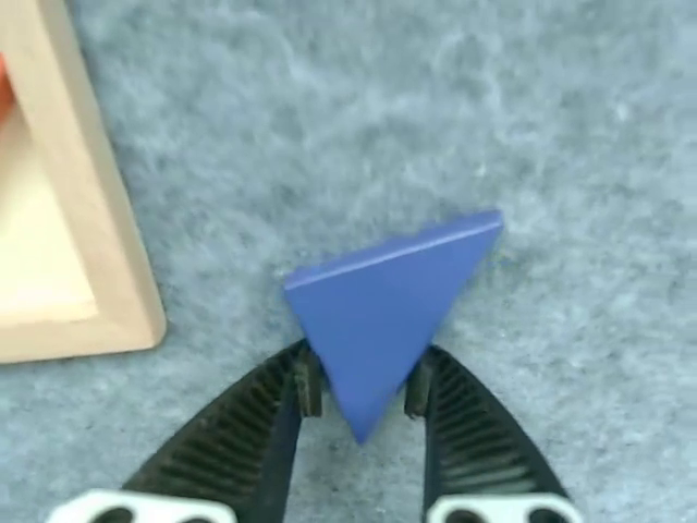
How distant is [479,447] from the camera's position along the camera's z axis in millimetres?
90

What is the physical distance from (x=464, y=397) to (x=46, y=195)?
10.0cm

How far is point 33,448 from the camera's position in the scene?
0.143 m

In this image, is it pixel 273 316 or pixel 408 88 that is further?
pixel 273 316

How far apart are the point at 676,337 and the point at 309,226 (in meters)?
0.096

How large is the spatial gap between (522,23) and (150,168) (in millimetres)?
84

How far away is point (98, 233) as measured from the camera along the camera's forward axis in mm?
109

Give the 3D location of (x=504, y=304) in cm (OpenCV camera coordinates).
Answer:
(3.5, 1.1, 12.1)

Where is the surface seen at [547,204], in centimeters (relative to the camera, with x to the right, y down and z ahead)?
(4.2, -1.3, 11.1)

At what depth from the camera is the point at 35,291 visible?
117mm

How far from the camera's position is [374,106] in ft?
0.339

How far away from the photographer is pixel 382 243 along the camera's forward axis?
11.5 cm

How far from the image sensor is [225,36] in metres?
0.099

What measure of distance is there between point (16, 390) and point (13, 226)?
0.169 feet

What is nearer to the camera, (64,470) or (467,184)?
(467,184)

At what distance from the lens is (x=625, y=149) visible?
106mm

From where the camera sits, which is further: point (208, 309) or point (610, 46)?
point (208, 309)

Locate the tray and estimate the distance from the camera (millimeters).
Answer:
(110,251), 111 millimeters
